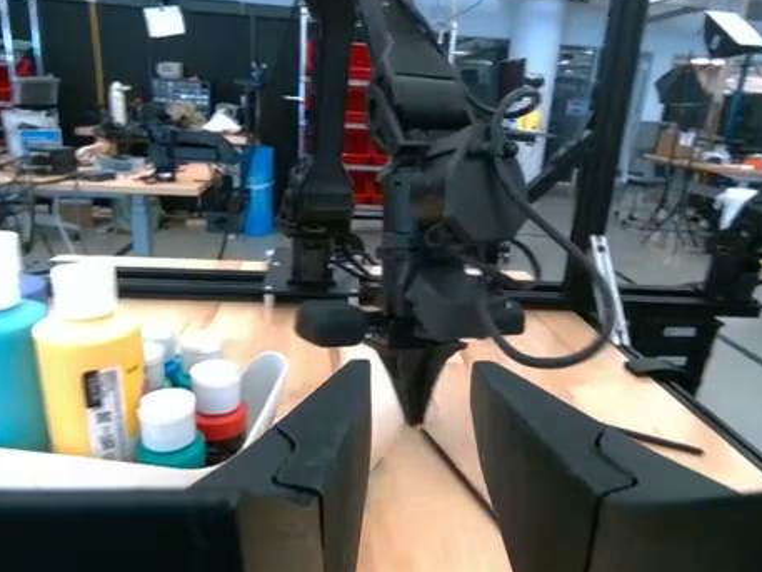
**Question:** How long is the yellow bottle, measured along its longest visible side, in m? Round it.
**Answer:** 0.10

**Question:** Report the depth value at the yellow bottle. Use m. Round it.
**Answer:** 0.25

